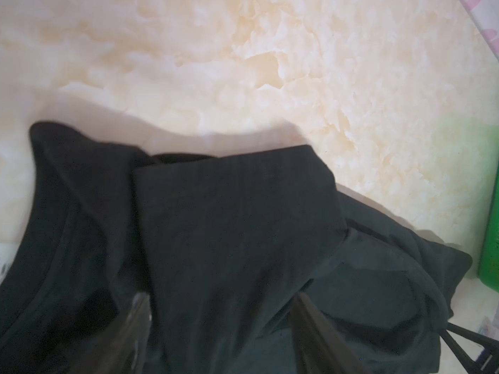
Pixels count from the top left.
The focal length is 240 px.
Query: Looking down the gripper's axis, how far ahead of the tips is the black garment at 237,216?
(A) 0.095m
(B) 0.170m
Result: A
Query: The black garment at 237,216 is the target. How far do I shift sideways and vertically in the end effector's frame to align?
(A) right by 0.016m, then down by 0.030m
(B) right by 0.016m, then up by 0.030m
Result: A
